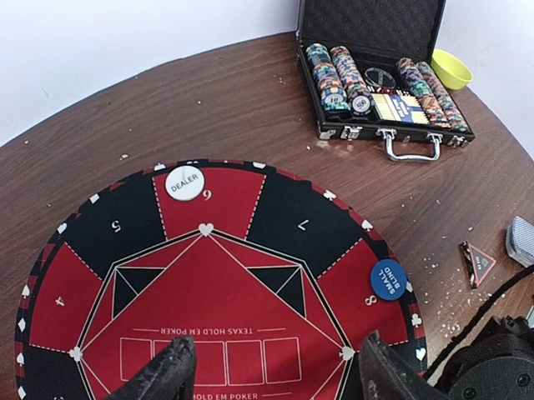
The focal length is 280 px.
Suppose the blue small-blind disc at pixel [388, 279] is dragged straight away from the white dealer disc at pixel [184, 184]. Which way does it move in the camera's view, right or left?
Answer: Right
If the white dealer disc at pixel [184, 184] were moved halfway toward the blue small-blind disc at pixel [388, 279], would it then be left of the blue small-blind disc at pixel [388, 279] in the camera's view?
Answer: Yes
